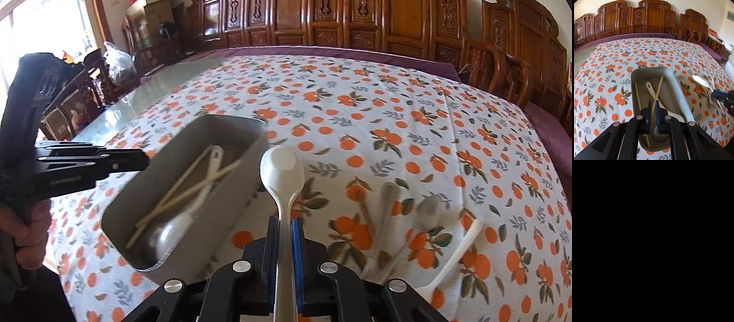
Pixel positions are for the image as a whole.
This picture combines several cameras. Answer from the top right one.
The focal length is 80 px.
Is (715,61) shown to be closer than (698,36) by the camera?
Yes

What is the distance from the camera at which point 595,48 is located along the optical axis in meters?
0.422

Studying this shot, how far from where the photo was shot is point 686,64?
0.352 m

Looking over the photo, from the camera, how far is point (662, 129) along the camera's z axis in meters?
0.065

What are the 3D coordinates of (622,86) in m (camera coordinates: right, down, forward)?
(-0.101, 0.020, 0.232)

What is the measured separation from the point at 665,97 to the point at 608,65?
27.8 centimetres

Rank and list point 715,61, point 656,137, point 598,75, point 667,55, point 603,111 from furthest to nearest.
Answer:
point 715,61, point 667,55, point 598,75, point 603,111, point 656,137

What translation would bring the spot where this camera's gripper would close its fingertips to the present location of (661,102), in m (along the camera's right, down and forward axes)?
(0.022, 0.021, 0.081)

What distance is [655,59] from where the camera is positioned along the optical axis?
344mm

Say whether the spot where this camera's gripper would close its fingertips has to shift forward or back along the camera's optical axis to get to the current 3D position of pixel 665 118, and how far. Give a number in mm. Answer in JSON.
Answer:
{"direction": "back", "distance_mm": 50}

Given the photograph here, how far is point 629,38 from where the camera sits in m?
0.828

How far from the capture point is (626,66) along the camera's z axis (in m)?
0.297

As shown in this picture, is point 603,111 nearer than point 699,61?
Yes

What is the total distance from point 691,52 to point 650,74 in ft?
1.338

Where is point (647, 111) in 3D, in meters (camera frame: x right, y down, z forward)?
(-0.008, 0.040, 0.090)

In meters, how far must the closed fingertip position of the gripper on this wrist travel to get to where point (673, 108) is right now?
0.098

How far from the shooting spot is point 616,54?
1.157 feet

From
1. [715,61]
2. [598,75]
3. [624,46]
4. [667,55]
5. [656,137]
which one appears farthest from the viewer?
[715,61]

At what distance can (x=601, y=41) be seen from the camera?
2.580 ft

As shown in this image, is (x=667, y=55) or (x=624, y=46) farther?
(x=624, y=46)

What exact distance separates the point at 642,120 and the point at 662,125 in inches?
0.90

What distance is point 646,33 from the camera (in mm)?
967

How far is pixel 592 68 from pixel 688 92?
16.91 inches

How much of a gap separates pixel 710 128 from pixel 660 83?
23.5 cm

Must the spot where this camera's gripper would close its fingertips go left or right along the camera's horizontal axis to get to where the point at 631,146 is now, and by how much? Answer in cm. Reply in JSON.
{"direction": "left", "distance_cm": 1.6}

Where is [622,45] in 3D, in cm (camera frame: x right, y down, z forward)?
(-20.2, -22.4, 42.8)

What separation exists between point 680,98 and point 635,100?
0.123 m
